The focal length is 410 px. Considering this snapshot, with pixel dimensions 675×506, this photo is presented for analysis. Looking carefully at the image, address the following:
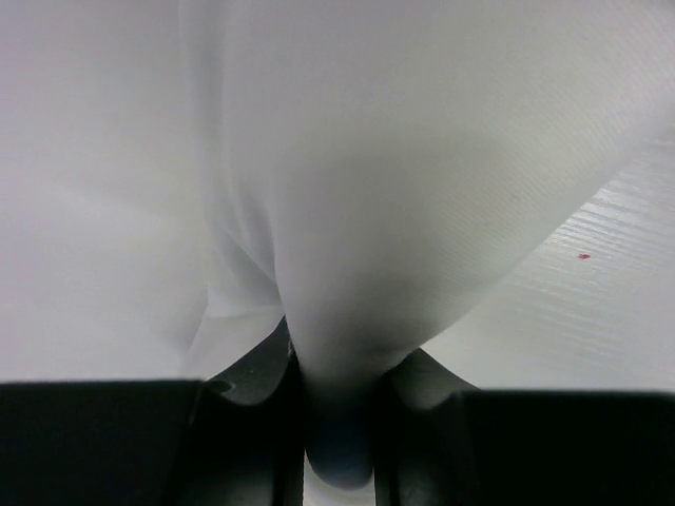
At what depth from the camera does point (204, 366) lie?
23.2 centimetres

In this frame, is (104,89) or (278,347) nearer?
(278,347)

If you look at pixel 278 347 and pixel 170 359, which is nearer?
pixel 278 347

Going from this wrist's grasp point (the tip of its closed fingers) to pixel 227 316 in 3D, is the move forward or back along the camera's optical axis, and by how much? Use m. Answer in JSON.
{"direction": "forward", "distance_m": 0.063}

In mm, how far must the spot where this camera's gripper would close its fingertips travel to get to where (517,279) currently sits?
75

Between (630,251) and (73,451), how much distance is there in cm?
17.7

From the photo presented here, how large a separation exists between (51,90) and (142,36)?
0.055 meters

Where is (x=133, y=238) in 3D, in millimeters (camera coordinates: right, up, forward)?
(-104, 8, 203)

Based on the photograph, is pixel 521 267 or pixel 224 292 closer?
pixel 521 267

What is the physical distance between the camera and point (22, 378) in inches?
11.28

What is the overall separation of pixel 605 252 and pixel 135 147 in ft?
0.647

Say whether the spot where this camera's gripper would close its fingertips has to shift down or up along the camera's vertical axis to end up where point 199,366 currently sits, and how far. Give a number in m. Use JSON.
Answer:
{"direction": "down", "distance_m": 0.045}

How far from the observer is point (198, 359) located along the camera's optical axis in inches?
9.13

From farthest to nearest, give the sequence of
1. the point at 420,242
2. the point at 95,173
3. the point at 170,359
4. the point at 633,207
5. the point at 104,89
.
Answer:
the point at 170,359, the point at 95,173, the point at 104,89, the point at 633,207, the point at 420,242

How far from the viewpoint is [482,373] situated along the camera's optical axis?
0.635ft

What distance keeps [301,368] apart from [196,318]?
0.146 meters

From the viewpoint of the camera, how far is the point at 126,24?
156mm

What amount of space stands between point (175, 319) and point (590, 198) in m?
0.202

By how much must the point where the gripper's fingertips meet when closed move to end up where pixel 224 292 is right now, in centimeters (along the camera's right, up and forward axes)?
(-5.7, 0.0, 5.6)

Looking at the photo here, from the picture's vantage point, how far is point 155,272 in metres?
0.211

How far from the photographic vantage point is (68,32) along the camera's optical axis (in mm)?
163

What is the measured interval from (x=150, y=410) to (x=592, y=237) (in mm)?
163

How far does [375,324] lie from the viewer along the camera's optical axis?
93mm

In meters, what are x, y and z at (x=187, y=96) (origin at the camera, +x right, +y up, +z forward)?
(-0.062, 0.063, 0.163)

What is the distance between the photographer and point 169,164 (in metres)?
0.180

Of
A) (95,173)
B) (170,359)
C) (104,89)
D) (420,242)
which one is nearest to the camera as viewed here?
(420,242)

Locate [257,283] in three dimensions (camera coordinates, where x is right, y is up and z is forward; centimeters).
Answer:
(-4.0, -1.3, 19.2)
